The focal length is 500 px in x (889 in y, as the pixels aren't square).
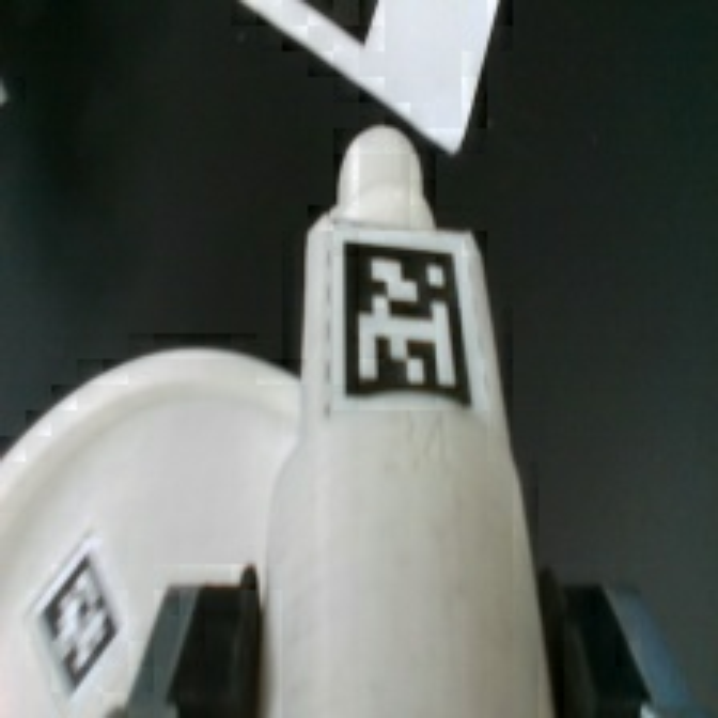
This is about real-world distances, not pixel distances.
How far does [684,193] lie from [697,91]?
0.104ft

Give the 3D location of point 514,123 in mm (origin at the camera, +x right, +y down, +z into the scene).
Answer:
(66, -56, 221)

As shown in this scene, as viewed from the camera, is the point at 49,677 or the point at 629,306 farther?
the point at 629,306

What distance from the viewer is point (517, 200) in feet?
0.706

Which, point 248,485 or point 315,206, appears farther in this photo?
point 315,206

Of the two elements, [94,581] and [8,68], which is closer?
[94,581]

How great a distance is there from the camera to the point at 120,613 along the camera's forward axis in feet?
0.587

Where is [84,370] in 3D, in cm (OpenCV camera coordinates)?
(-10.8, 0.4, 19.6)

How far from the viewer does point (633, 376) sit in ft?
0.669

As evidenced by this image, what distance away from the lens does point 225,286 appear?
0.204 meters

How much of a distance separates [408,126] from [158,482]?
0.424 ft

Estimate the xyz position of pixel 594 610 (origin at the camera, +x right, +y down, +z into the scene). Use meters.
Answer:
(0.035, 0.022, 0.078)

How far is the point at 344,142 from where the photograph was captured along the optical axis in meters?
0.216

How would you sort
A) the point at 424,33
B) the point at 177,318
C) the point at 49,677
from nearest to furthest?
the point at 49,677
the point at 177,318
the point at 424,33

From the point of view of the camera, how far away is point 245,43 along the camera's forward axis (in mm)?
223

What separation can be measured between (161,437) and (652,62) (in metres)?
0.229

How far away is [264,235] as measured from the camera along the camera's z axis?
0.683ft

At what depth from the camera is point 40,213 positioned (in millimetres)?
206

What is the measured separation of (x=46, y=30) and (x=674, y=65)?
0.279m

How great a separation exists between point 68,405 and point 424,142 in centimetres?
15.2

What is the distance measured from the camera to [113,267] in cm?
20.4

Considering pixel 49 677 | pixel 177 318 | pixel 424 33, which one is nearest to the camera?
pixel 49 677

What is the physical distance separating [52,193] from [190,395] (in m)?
0.078
